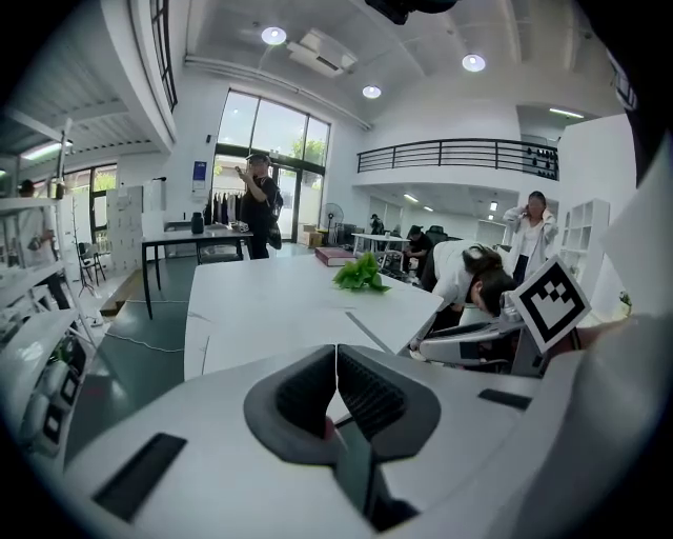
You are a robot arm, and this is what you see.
1. What distance is point [406, 173] from the camera at? Round it.
4.38 metres
2. Distance, point [406, 173] to point [226, 281]? Round it.
5.56 metres
3. What is the depth value of point [351, 166]? Round it.
5.69 metres
4. For this image, determine the depth of point [335, 315]. Round it.
0.38 metres
5. In terms of distance to the camera, which is greater: point [226, 281] or point [328, 119]?
Point [328, 119]
6. Point [321, 274] or point [326, 288], farther from camera?
Point [321, 274]
